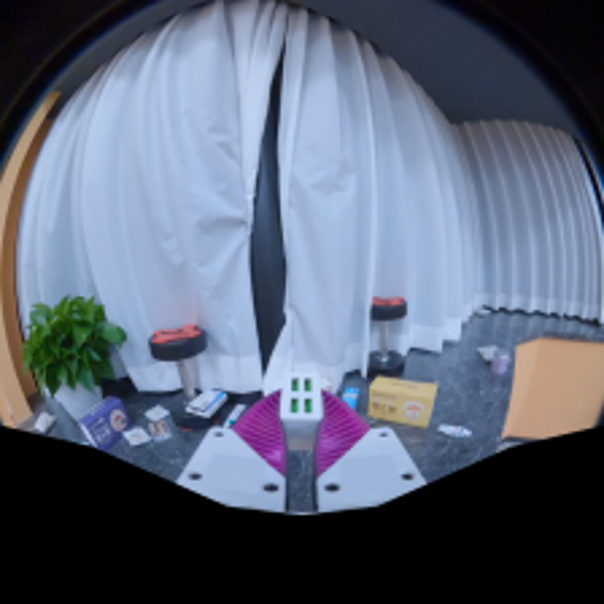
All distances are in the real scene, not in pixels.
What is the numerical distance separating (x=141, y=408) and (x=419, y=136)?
1.444 metres

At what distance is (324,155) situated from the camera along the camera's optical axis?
0.519 meters

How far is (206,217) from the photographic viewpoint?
1.585 feet

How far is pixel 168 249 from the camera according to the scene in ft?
1.647

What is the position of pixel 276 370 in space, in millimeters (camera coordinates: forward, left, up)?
(628, 71, -191)

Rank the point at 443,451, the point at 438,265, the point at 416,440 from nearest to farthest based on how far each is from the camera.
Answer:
the point at 443,451, the point at 416,440, the point at 438,265

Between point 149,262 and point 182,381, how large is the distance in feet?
1.103

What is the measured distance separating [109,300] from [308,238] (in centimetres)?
59.7

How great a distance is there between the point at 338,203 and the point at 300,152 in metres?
0.171

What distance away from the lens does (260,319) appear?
0.623 metres

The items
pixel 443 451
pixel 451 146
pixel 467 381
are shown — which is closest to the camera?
pixel 443 451

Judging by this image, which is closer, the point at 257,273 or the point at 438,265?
the point at 257,273

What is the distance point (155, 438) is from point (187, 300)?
0.402m

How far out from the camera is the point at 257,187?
0.551m

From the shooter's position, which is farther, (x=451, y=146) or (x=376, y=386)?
(x=451, y=146)

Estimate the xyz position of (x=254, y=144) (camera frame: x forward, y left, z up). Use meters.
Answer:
(0.493, 0.121, 0.398)

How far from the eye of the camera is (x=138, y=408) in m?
0.582

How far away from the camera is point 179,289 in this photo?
0.556 metres

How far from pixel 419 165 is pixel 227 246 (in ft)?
2.557

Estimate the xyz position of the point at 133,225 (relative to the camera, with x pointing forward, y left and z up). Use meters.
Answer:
(0.476, 0.444, 0.200)

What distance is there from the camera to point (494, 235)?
3.968 feet

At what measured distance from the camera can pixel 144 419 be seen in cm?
53.2

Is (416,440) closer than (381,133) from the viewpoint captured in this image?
Yes
